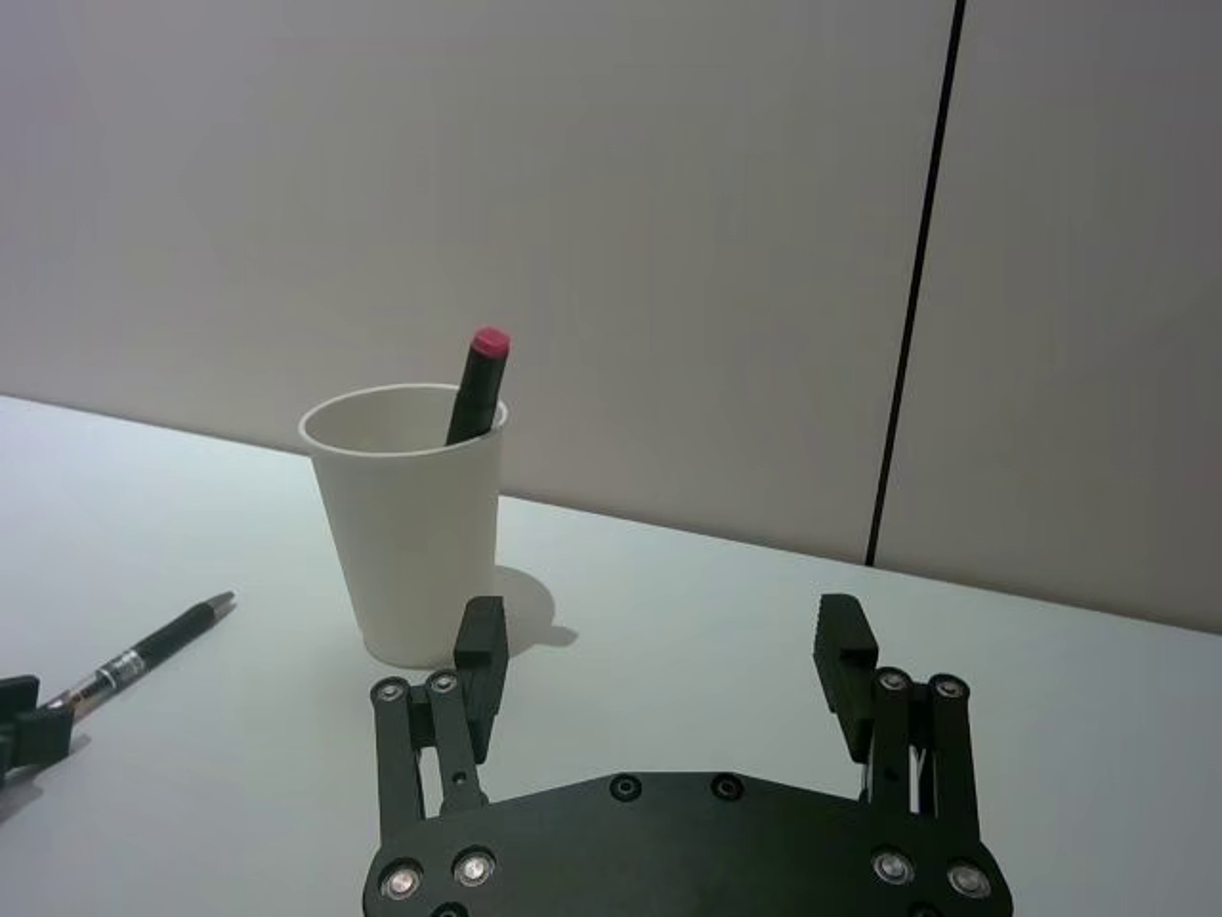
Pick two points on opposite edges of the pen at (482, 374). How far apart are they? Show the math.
Physical span ≈ 4.7 cm
Endpoints: (466, 439), (494, 329)
Span in pixels = √((494 - 466)² + (439 - 329)²) = 114 px
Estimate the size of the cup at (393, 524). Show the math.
Physical span ≈ 12.8 cm
Endpoints: (381, 660), (406, 384)
Span in pixels = √((406 - 381)² + (660 - 384)²) = 277 px
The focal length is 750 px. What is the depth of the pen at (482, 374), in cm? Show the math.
Depth = focal length × physical span / span in pixels = 750 × 4.7 / 114 = 30.9 cm
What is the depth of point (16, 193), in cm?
57.9
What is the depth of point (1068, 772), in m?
0.297
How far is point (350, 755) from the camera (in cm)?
29.6
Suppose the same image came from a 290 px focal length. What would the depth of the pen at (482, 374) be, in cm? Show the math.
Depth = focal length × physical span / span in pixels = 290 × 4.7 / 114 = 12.0 cm
